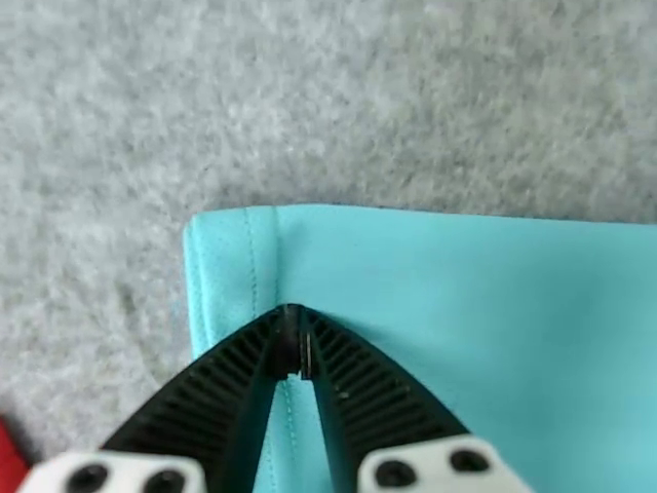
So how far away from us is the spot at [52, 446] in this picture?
~0.126 m
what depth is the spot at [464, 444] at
~0.078 m
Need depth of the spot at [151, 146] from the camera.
~0.109 m
